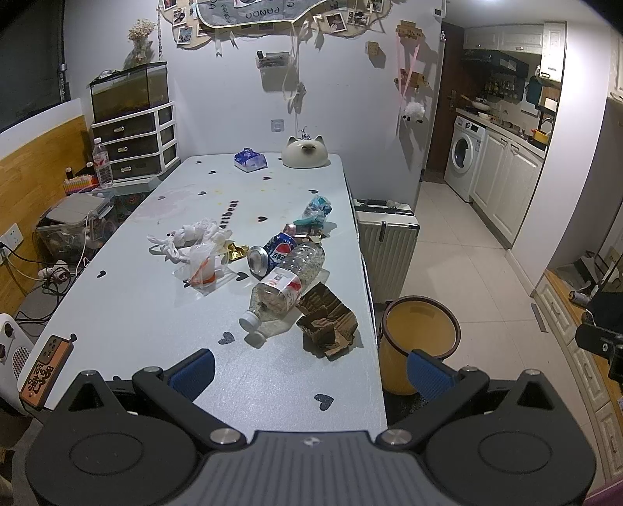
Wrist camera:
the red-and-white label at x=284, y=288 distance from viewpoint	19.0 inches
lens-to-spot at x=291, y=217 distance	30.3 inches
gold foil wrapper (x, y)	x=236, y=248
